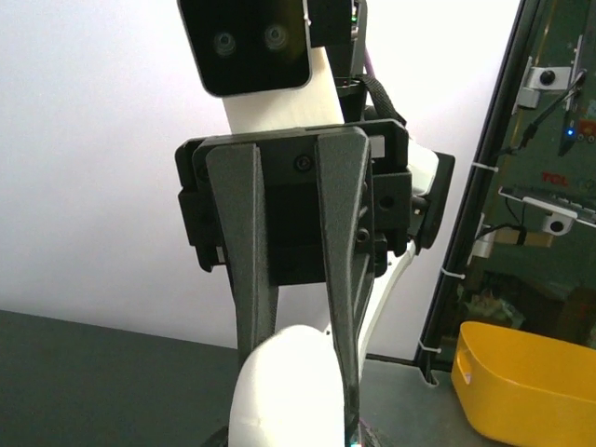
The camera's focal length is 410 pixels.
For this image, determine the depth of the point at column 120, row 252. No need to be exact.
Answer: 74 cm
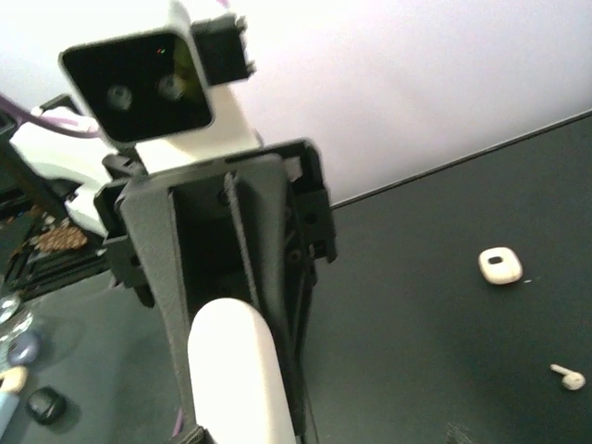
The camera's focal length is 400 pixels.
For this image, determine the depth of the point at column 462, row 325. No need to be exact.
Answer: 48 cm
